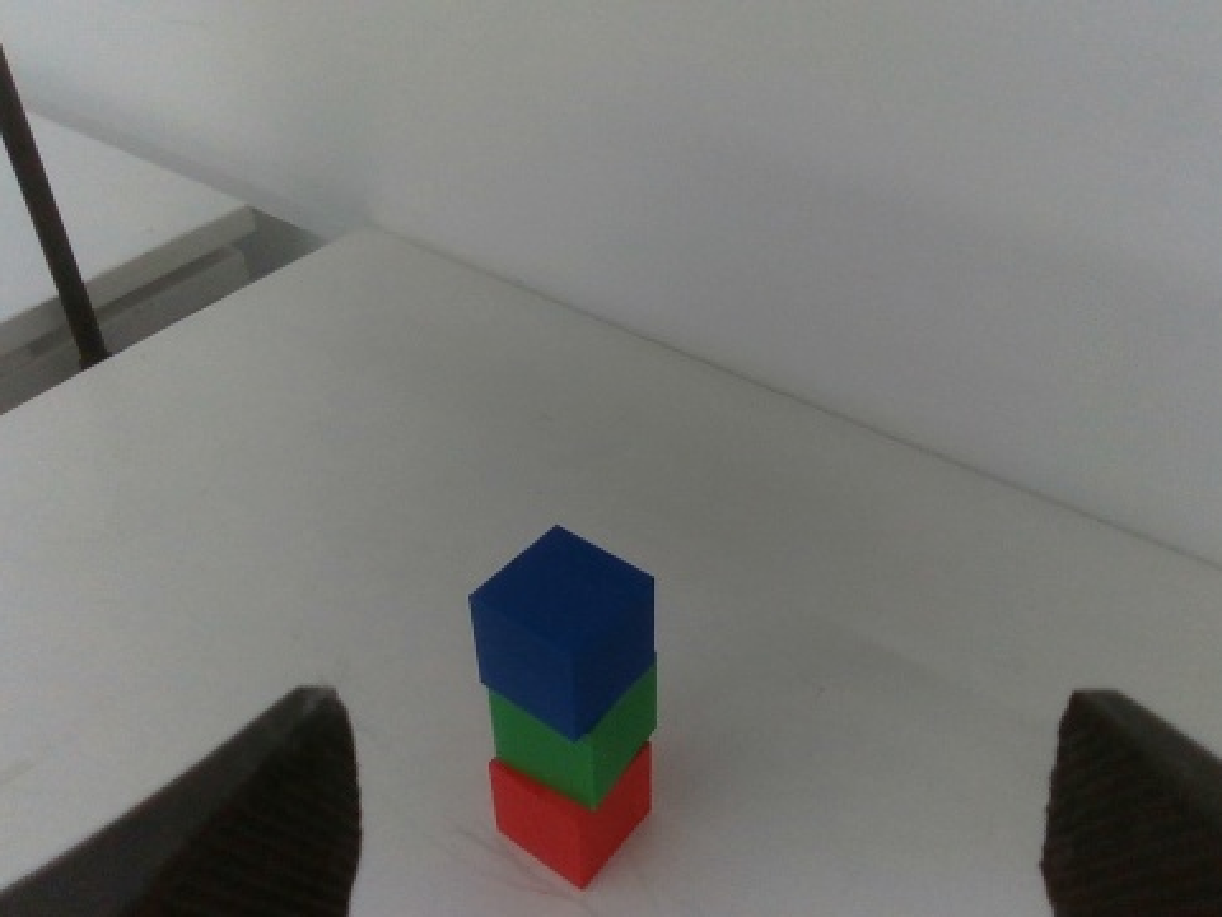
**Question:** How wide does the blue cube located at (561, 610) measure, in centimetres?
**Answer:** About 6.6 centimetres

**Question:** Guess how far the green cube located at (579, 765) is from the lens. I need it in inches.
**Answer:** About 17.8 inches

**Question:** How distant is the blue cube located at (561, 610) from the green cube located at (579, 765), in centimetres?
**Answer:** About 7.3 centimetres

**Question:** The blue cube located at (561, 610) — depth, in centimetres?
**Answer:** About 41.9 centimetres

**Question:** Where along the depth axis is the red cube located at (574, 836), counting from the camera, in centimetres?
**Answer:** About 47.8 centimetres

